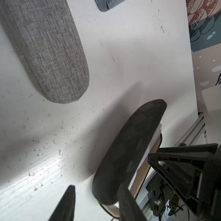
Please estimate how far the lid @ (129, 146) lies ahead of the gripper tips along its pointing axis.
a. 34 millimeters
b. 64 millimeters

b

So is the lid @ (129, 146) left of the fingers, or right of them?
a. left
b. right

b

